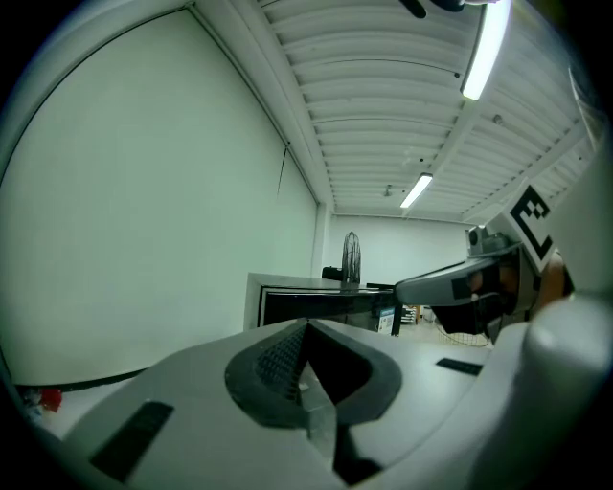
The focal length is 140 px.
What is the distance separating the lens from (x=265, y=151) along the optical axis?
1225 mm

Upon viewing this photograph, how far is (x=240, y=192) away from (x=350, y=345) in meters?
1.157

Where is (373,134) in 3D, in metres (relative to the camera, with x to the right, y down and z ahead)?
(0.927, -1.516, 1.545)

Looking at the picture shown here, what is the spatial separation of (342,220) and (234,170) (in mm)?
3531

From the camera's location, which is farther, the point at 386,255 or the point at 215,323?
the point at 386,255

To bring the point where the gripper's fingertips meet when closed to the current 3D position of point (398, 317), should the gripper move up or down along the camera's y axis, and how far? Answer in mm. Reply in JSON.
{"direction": "down", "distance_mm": 143}

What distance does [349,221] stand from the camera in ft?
13.068

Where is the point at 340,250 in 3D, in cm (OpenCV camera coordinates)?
(100.8, 8.8, 392.2)

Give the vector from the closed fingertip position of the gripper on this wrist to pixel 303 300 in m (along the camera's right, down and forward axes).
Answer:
(-0.009, 0.032, 0.111)

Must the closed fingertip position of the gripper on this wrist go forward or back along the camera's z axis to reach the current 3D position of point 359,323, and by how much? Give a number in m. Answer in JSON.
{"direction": "forward", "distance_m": 0.163}

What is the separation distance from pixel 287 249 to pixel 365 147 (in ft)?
6.190

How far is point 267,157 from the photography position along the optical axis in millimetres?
1272

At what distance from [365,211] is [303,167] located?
7.837ft

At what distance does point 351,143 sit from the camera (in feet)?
5.856

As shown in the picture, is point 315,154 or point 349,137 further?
point 315,154

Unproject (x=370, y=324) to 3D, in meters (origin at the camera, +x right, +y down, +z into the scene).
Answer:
(0.150, 0.177, 0.288)

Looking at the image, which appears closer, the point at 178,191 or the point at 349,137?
the point at 178,191

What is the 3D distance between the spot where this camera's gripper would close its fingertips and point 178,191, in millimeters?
843

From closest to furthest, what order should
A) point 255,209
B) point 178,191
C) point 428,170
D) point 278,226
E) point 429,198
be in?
point 178,191, point 255,209, point 278,226, point 428,170, point 429,198

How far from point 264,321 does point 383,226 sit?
416.3 centimetres

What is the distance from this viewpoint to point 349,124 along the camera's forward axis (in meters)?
1.485

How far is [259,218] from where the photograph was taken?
124.7 cm

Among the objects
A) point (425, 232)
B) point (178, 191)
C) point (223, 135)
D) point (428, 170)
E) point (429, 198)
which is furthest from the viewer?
point (425, 232)

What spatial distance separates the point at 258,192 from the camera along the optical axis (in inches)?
47.35

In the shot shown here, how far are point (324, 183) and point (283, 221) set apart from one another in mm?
1495

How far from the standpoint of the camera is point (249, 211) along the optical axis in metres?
1.119

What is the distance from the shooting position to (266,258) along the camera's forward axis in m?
1.410
